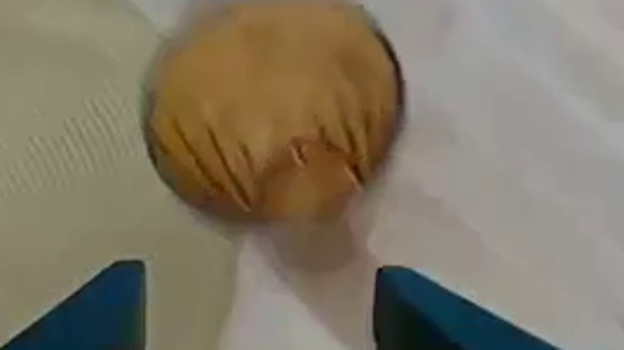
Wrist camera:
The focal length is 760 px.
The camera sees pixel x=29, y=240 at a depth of 16 inches.
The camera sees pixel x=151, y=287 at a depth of 16 inches.
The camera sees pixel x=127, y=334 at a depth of 3 inches.
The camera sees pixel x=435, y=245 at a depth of 16 inches.
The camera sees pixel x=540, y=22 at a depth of 17 inches.
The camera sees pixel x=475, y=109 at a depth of 16 inches.
